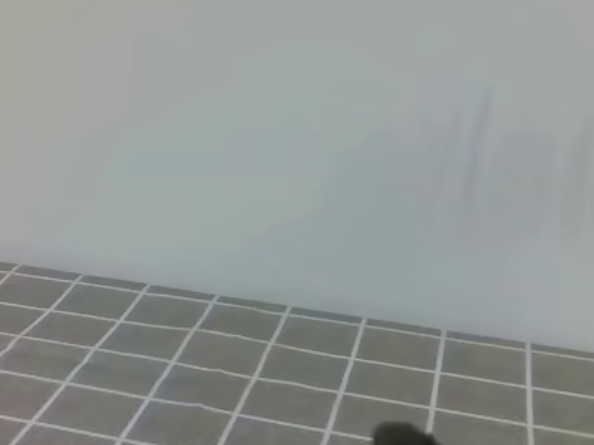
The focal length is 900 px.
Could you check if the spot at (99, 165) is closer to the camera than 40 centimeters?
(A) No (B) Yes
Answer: A
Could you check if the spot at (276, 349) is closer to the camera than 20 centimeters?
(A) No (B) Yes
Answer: A
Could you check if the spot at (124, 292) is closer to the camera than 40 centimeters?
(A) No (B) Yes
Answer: A
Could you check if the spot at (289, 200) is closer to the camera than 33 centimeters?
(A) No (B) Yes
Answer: A
